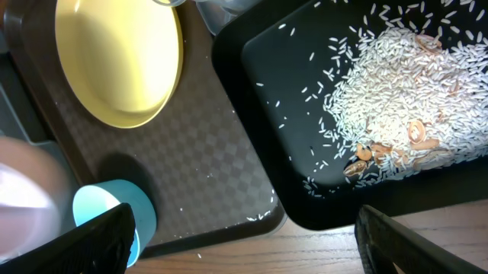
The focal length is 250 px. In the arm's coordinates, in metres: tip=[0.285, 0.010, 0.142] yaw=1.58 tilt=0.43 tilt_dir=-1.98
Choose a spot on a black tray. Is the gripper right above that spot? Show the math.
Black tray: pixel (260, 55)
Going straight down, the gripper lands at: (305, 134)
Offset right in the image ≈ -0.046 m
Offset up in the image ≈ 0.071 m
Image right, in the arm's axes = (cos(yaw), sin(yaw)) = (cos(1.58), sin(1.58)) = (-0.009, 1.000)
Image up, in the arm's axes = (-sin(yaw), cos(yaw)) = (-1.000, -0.009)
Move = offset right × image right + offset up × image up = -0.046 × (-0.009, 1.000) + 0.071 × (-1.000, -0.009) = (-0.071, -0.047) m
Goal = tip + move = (0.285, 0.010) + (-0.071, -0.047) = (0.214, -0.037) m
Length of the move = √((-0.071)² + (-0.047)²) = 0.085 m
Lined up (within 0.02 m)? 0.085 ≥ 0.02, so no
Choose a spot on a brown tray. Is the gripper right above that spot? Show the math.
Brown tray: pixel (185, 156)
Going straight down, the gripper lands at: (305, 134)
Offset right in the image ≈ -0.138 m
Offset up in the image ≈ -0.042 m
Image right, in the arm's axes = (cos(yaw), sin(yaw)) = (cos(1.58), sin(1.58)) = (-0.009, 1.000)
Image up, in the arm's axes = (-sin(yaw), cos(yaw)) = (-1.000, -0.009)
Move = offset right × image right + offset up × image up = -0.138 × (-0.009, 1.000) + (-0.042) × (-1.000, -0.009) = (0.043, -0.138) m
Goal = tip + move = (0.285, 0.010) + (0.043, -0.138) = (0.328, -0.128) m
Length of the move = √(0.043² + (-0.138)²) = 0.145 m
Lined up (within 0.02 m)? 0.145 ≥ 0.02, so no
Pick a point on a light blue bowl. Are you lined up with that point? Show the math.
Light blue bowl: pixel (101, 196)
Going straight down, the gripper lands at: (305, 134)
Offset right in the image ≈ -0.244 m
Offset up in the image ≈ -0.099 m
Image right, in the arm's axes = (cos(yaw), sin(yaw)) = (cos(1.58), sin(1.58)) = (-0.009, 1.000)
Image up, in the arm's axes = (-sin(yaw), cos(yaw)) = (-1.000, -0.009)
Move = offset right × image right + offset up × image up = -0.244 × (-0.009, 1.000) + (-0.099) × (-1.000, -0.009) = (0.101, -0.243) m
Goal = tip + move = (0.285, 0.010) + (0.101, -0.243) = (0.386, -0.233) m
Length of the move = √(0.101² + (-0.243)²) = 0.263 m
Lined up (within 0.02 m)? 0.263 ≥ 0.02, so no
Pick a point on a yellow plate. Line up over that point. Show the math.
Yellow plate: pixel (119, 44)
Going straight down, the gripper lands at: (305, 134)
Offset right in the image ≈ -0.221 m
Offset up in the image ≈ 0.088 m
Image right, in the arm's axes = (cos(yaw), sin(yaw)) = (cos(1.58), sin(1.58)) = (-0.009, 1.000)
Image up, in the arm's axes = (-sin(yaw), cos(yaw)) = (-1.000, -0.009)
Move = offset right × image right + offset up × image up = -0.221 × (-0.009, 1.000) + 0.088 × (-1.000, -0.009) = (-0.086, -0.222) m
Goal = tip + move = (0.285, 0.010) + (-0.086, -0.222) = (0.199, -0.212) m
Length of the move = √((-0.086)² + (-0.222)²) = 0.238 m
Lined up before the move (within 0.02 m)? 0.238 ≥ 0.02, so no
